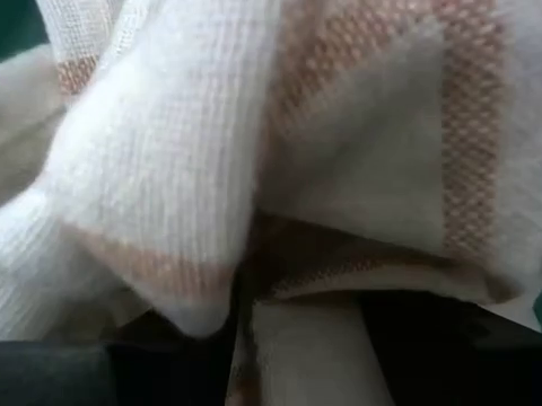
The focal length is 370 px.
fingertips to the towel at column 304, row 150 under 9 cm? Yes.
